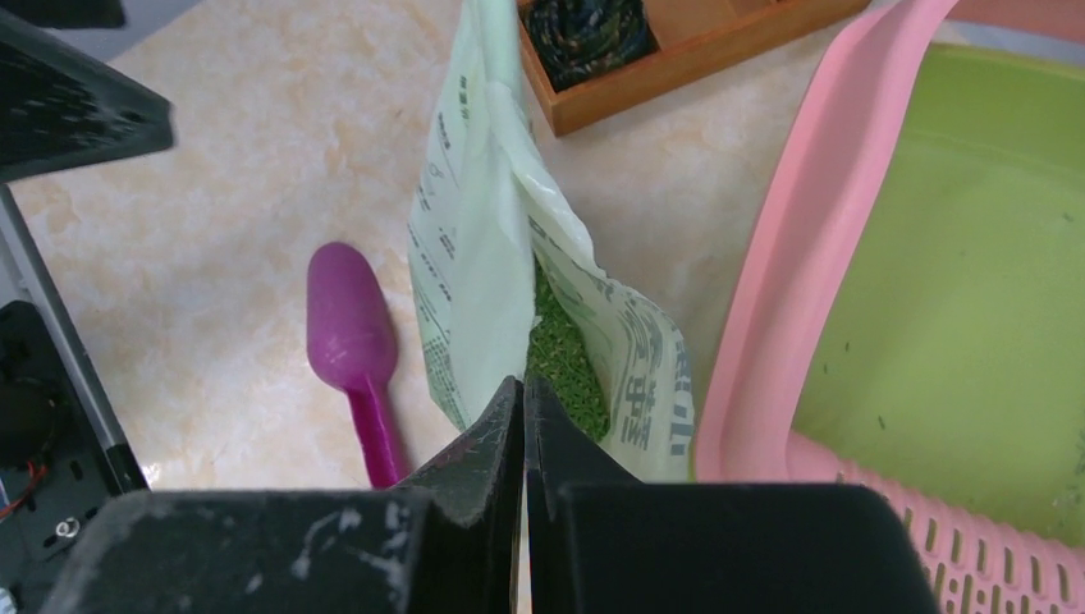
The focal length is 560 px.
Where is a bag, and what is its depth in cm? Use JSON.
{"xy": [495, 220], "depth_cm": 15.8}
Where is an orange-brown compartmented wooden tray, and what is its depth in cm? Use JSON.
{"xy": [710, 32], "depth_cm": 38.6}
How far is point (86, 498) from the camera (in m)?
0.403
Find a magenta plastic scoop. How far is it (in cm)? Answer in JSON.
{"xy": [352, 333], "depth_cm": 37.9}
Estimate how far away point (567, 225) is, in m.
0.148
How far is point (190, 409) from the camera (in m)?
0.420
